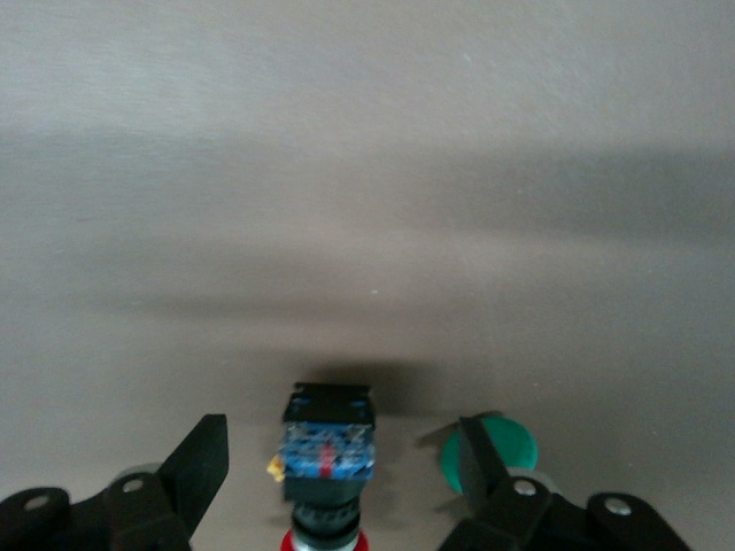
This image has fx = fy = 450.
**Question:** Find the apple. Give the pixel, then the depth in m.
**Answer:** apple not found

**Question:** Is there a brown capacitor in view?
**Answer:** no

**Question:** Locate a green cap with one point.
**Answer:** column 513, row 442

